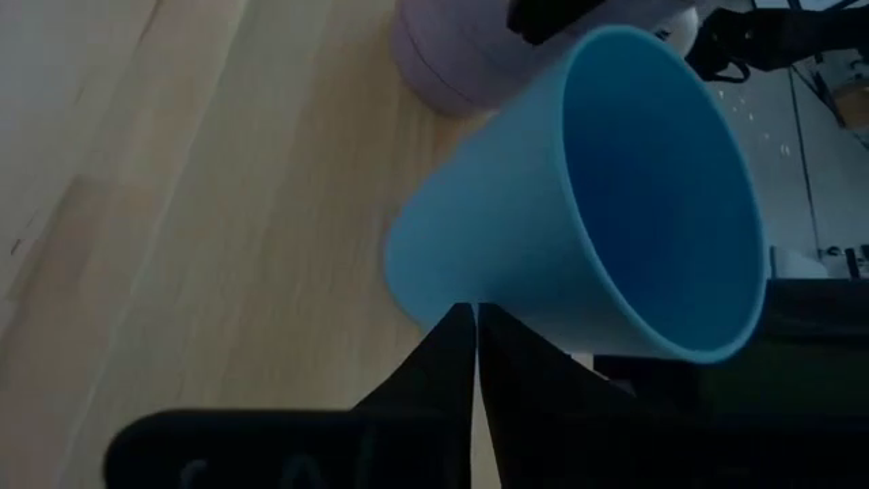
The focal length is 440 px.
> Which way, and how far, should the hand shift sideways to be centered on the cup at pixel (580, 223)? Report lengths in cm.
1.8 cm right
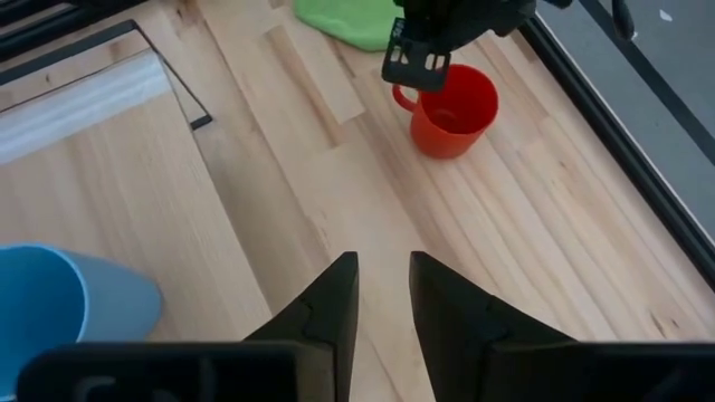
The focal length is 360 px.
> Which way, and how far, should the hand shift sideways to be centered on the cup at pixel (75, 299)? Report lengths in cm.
21.8 cm left
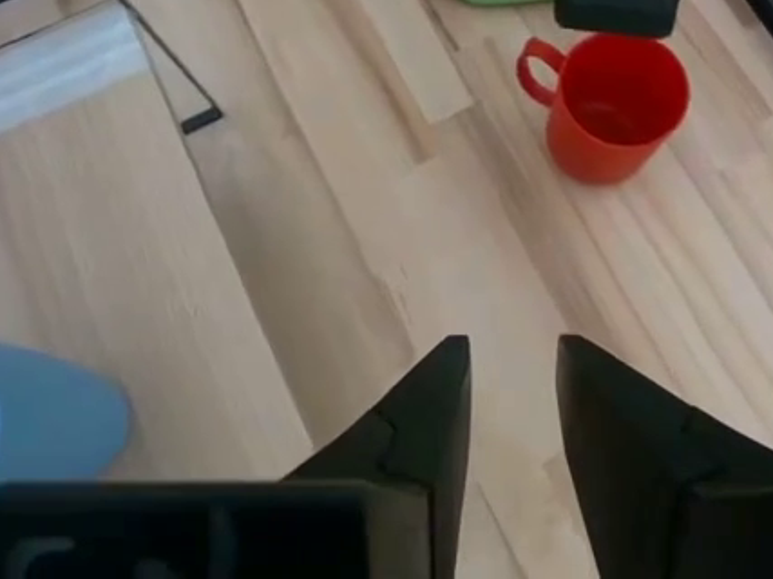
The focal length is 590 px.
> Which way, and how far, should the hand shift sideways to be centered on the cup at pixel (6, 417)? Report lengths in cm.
16.5 cm left
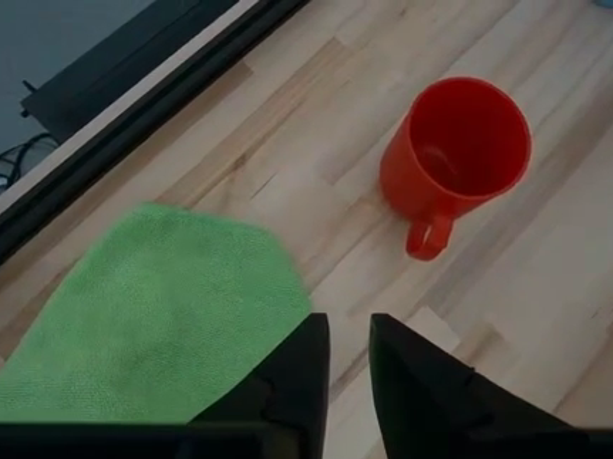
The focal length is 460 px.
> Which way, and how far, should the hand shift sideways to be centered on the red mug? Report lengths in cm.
10.4 cm right
